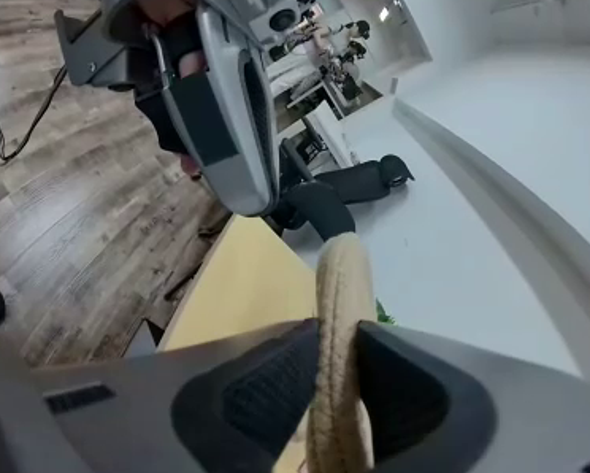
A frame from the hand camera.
- how far is the point at x=202, y=310 from the point at x=373, y=40 in real life
- 581.8 cm
- What's the camera depth reading for the point at x=465, y=29?
- 181.6 cm
- What's the as-the-crow-flies distance from the point at x=237, y=108 to the point at x=325, y=229?
- 109.8 cm
- What distance separates the point at x=237, y=108 from the camera?
- 11.0 cm
- Under 730 cm from the camera, the point at x=373, y=40?
- yes
- Report the depth value at the point at x=286, y=221.
- 153.7 cm
- What's the distance to the point at x=202, y=310 from the camera position?
- 41.9 cm
